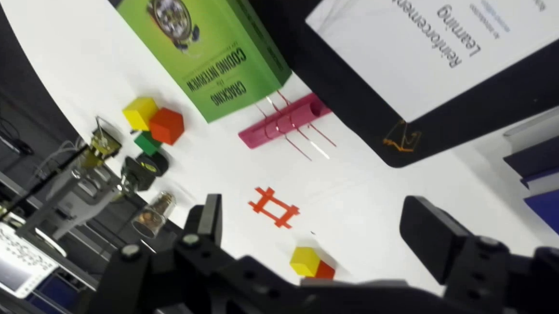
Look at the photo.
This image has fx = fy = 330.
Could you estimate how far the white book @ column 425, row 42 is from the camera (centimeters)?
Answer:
It's about 38.3 cm away.
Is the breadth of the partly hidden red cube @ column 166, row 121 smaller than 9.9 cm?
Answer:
yes
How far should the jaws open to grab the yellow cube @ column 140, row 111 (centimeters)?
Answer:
I'd estimate 7.0 cm.
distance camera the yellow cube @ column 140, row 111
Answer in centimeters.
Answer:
Roughly 68.6 cm.
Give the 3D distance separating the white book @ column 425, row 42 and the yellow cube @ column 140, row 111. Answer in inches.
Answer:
Somewhere around 20.6 in.
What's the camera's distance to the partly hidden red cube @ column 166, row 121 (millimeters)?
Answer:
The depth is 692 mm.
